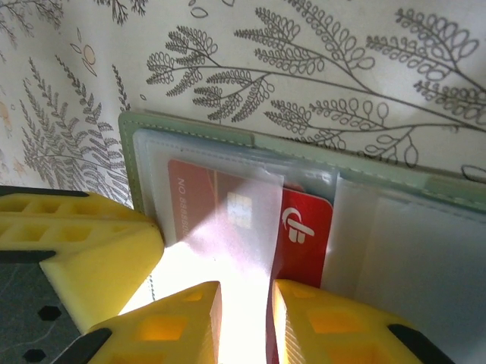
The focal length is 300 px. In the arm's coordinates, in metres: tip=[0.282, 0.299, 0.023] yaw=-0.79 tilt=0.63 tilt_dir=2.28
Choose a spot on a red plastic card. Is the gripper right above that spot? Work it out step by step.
Red plastic card: pixel (304, 227)
Spot straight below the gripper: (261, 281)
Gap right in the picture ≈ 0.014 m
Gap up in the picture ≈ 0.026 m
Picture right, in the arm's axes = (cos(yaw), sin(yaw)) = (cos(-0.79), sin(-0.79)) = (0.704, -0.710)
Picture up, in the arm's axes = (-sin(yaw), cos(yaw)) = (0.710, 0.704)
Move = gap right × picture right + gap up × picture up = 0.014 × (0.704, -0.710) + 0.026 × (0.710, 0.704) = (0.028, 0.008) m
Goal = tip + move = (0.282, 0.299) + (0.028, 0.008) = (0.310, 0.307) m
Length of the move = √(0.028² + 0.008²) = 0.029 m
Lined up (within 0.02 m)? 0.029 ≥ 0.02, so no
